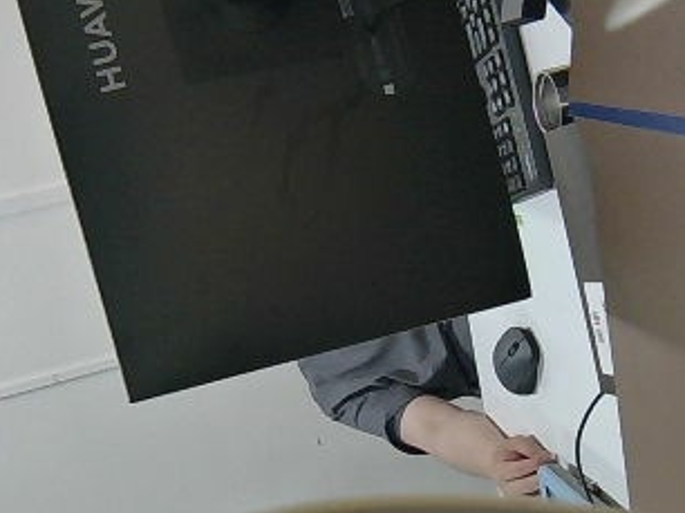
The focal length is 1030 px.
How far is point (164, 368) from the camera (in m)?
0.74
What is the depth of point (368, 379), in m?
1.76
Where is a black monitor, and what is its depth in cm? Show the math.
Position in the image: (283, 162)
Opposite edges: (56, 137), (463, 28)
Size in the image = √((463 - 56)² + (137 - 28)²) = 421 px
Physical size ≈ 31.7 cm
Depth = focal length · physical size / size in the image = 1030 · 31.7 / 421 = 77.6 cm
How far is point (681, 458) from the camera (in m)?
0.71
